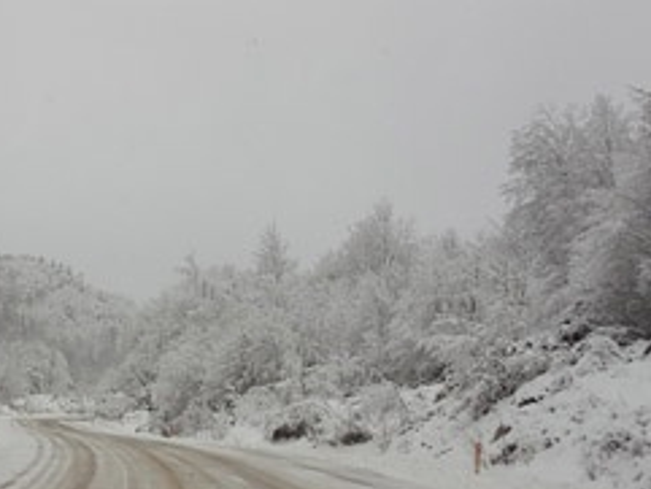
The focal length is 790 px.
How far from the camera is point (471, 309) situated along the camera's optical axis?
3469cm

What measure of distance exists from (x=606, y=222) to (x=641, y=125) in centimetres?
264

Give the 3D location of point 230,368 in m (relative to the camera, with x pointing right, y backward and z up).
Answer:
(-5.77, -46.34, -7.48)

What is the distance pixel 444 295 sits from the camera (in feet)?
121

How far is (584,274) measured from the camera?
74.2 feet

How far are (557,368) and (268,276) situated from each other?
3642 centimetres

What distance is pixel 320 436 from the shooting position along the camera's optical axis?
2972 cm

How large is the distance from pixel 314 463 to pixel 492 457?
455 centimetres

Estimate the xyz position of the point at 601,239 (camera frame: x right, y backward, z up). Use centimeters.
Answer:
(686, -2205, 3)

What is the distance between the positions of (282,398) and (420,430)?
1675 centimetres

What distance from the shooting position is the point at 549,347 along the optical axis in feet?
75.3

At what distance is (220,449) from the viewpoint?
2783 cm

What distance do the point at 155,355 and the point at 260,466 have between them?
5340 cm

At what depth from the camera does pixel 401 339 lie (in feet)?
123

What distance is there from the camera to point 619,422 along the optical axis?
52.5 ft

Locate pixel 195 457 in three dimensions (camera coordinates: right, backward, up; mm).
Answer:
(-3844, -22417, -6306)

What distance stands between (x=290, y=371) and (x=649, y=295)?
896 inches

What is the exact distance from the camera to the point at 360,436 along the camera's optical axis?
1091 inches
